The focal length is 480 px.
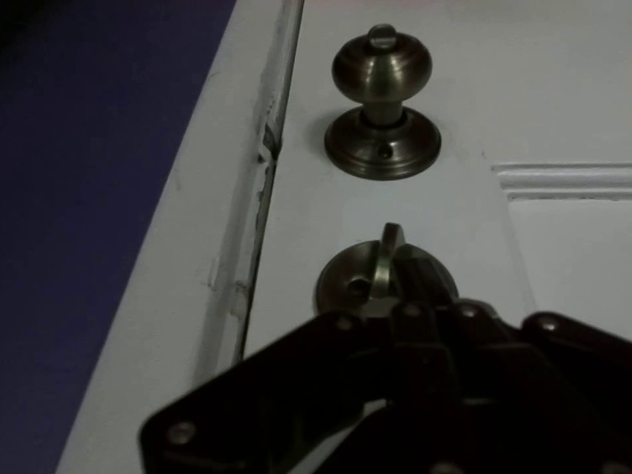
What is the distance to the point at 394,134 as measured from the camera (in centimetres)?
27.6

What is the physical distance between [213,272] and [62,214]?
113 mm

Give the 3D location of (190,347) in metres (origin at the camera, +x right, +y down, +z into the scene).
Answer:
(-0.049, 0.043, 0.190)

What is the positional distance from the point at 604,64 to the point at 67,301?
38.0 centimetres

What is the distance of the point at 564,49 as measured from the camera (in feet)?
1.206

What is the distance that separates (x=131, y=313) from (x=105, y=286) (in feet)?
0.131

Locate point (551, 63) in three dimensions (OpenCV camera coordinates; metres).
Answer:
(0.173, -0.127, 0.353)

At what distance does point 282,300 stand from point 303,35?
26.2cm

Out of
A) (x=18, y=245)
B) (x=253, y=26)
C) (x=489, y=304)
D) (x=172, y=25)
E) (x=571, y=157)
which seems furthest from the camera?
(x=172, y=25)

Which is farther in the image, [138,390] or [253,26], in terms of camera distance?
[253,26]

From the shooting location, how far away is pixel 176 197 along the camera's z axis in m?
0.247

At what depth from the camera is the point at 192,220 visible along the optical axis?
9.32 inches

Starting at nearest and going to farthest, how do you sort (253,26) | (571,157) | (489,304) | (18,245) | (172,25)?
1. (489,304)
2. (18,245)
3. (571,157)
4. (253,26)
5. (172,25)

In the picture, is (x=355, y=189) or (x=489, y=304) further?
(x=355, y=189)

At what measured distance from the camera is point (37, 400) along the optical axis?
0.197 metres

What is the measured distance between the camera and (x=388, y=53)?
0.806 feet

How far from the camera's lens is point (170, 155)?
0.295 metres

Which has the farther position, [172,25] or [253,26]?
[172,25]

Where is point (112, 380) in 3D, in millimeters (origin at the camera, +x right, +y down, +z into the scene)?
(-77, 54, 182)

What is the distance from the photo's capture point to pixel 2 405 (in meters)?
0.197

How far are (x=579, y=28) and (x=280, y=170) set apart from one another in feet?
0.939

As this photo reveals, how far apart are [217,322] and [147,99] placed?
203 millimetres

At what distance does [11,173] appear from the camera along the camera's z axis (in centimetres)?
29.5
